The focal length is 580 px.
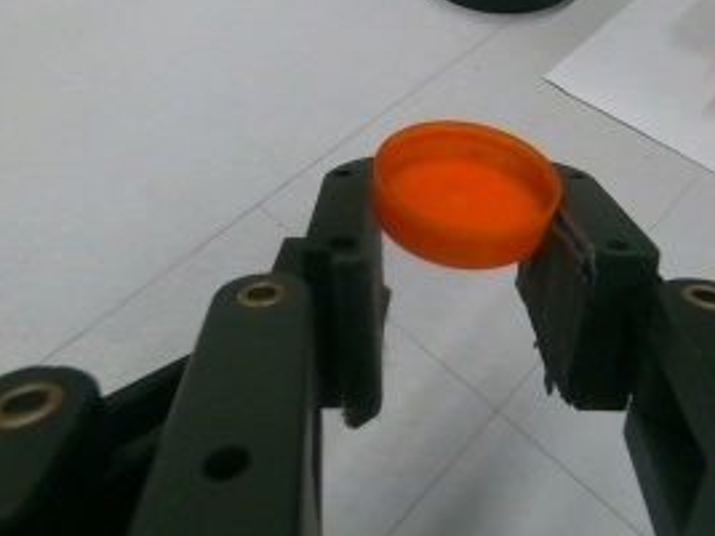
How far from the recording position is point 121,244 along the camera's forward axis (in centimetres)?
17.1

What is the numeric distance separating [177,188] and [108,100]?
50mm

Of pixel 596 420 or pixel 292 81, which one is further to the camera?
pixel 292 81

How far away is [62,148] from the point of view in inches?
7.58

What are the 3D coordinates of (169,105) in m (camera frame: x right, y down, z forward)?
(-0.063, -0.055, 0.201)

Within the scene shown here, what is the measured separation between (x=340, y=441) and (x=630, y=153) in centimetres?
12.8

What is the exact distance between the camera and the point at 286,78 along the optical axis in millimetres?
206

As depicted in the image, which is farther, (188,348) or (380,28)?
(380,28)

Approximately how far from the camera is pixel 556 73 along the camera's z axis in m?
0.200

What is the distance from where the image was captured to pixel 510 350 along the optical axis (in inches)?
5.72

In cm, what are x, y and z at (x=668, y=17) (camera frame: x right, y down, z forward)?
(12.2, -9.8, 21.3)

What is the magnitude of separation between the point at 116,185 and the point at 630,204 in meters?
0.157

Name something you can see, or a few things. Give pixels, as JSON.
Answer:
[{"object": "orange cap", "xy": [465, 193]}]

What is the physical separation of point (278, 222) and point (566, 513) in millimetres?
108

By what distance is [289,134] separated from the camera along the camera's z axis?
0.191 m

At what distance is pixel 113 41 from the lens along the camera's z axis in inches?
8.71

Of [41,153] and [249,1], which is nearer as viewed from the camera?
[41,153]

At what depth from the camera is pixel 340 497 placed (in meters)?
0.129
